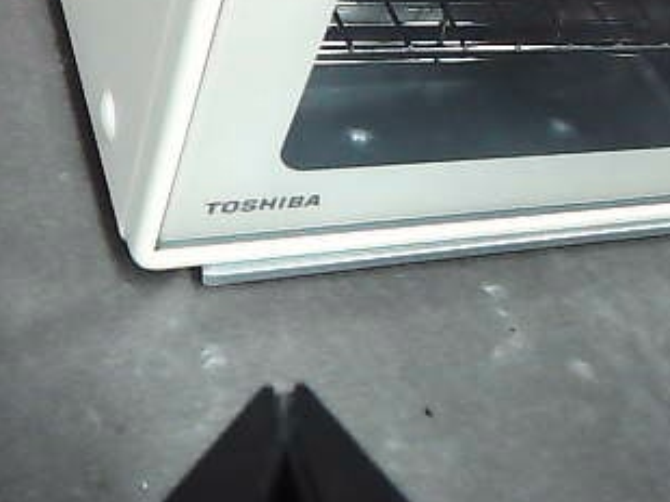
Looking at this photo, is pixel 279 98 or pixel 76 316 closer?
pixel 279 98

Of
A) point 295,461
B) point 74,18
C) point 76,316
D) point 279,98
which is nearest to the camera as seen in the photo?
point 295,461

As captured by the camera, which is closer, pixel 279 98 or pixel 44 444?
pixel 279 98

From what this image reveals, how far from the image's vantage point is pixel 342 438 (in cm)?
10.4

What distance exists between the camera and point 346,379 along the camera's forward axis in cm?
35.9

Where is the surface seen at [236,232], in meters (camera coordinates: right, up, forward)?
(-0.034, 0.006, 0.335)

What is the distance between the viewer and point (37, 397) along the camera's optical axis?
1.047 ft

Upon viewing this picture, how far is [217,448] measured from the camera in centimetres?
10.4

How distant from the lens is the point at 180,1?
251mm

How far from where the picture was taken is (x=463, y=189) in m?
0.360

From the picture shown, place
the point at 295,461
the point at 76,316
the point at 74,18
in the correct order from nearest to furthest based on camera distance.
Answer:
1. the point at 295,461
2. the point at 76,316
3. the point at 74,18

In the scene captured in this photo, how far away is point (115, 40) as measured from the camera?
31.5cm

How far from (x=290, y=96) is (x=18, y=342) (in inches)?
5.08

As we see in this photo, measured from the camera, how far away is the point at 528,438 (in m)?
0.367

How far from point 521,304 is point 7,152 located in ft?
0.705

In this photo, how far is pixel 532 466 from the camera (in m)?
0.361

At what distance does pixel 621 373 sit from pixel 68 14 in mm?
261

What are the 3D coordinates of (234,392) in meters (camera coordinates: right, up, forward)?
(-0.035, -0.049, 0.343)

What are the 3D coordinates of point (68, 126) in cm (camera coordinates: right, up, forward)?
(-10.9, 5.1, 39.4)

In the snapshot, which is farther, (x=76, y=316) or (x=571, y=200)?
(x=571, y=200)

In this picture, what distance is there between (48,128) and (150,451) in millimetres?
146

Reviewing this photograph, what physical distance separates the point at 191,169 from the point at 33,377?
3.54 inches

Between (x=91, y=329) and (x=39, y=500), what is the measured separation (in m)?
0.063
